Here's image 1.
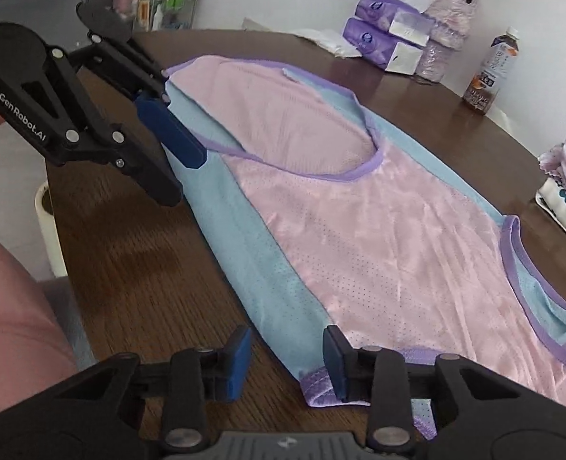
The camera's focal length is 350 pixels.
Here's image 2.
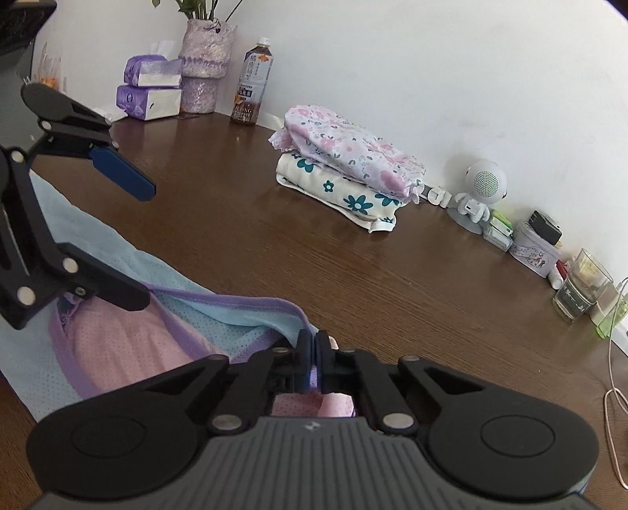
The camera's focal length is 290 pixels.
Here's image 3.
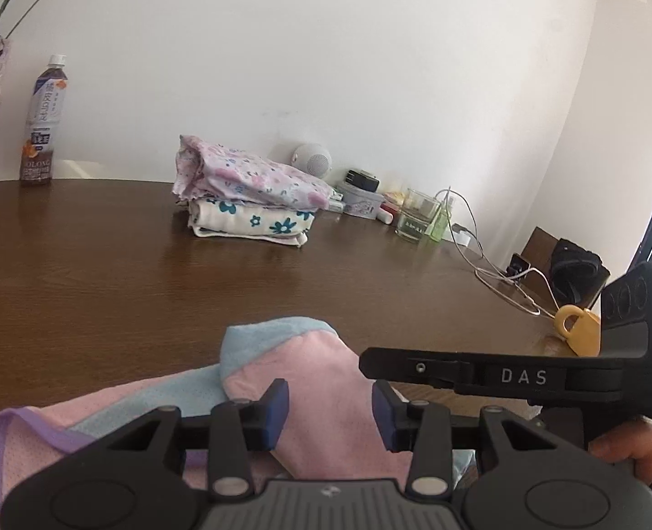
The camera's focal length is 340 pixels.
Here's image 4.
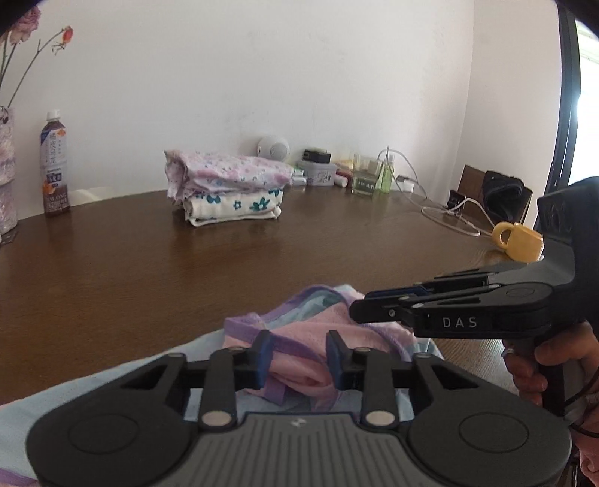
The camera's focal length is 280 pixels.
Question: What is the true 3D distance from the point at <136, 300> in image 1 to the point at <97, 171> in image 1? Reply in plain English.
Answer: Around 11.7cm, point to point.

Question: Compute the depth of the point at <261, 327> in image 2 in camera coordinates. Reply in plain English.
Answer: Depth: 18.6cm.

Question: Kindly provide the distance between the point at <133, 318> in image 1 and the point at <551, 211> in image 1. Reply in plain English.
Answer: That's roughly 52.2cm.

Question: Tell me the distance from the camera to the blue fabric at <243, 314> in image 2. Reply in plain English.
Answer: Somewhere near 18.6cm.

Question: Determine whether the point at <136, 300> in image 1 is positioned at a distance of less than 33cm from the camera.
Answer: yep

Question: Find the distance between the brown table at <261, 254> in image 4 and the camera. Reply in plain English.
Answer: Somewhere near 34.9cm.

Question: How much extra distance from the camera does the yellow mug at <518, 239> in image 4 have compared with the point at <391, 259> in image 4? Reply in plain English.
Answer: About 10.3cm.

